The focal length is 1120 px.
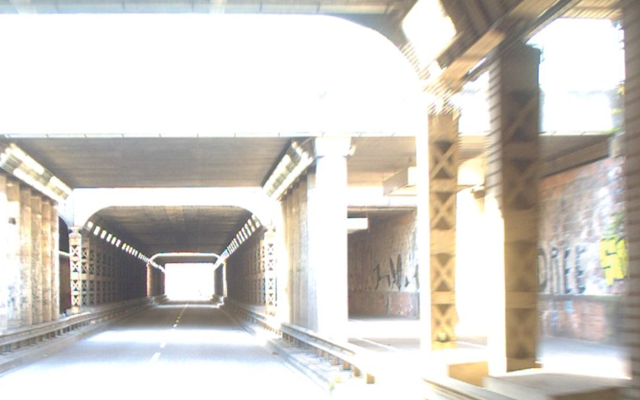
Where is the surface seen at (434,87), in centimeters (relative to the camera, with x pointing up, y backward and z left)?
(129, -1377, -137)

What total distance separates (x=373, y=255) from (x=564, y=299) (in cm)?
3000

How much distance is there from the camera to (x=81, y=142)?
81.9 feet

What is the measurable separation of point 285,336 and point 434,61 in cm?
1976

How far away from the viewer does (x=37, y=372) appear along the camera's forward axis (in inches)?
841

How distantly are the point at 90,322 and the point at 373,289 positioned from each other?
719 inches

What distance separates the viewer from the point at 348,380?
56.8 ft

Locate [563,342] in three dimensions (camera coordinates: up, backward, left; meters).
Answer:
(-3.31, -27.55, -5.90)

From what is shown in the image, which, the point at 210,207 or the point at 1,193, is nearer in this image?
the point at 1,193

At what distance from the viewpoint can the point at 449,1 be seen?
1164cm

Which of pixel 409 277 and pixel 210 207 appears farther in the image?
pixel 409 277

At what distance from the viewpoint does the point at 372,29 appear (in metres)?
14.1

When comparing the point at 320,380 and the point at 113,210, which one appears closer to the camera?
the point at 320,380

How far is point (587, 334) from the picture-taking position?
2613cm

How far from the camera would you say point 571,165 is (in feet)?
96.3

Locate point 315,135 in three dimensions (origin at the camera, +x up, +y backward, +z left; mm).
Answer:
(1302, -24290, 115)

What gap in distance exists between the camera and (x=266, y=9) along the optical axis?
43.6 feet

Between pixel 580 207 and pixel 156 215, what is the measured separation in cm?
2702

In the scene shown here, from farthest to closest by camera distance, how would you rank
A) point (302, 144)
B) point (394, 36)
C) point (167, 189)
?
1. point (167, 189)
2. point (302, 144)
3. point (394, 36)

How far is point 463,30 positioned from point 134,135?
13324mm

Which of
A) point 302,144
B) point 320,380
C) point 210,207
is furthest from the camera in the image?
point 210,207

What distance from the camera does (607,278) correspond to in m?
25.4

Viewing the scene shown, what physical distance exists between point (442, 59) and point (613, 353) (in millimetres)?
11950
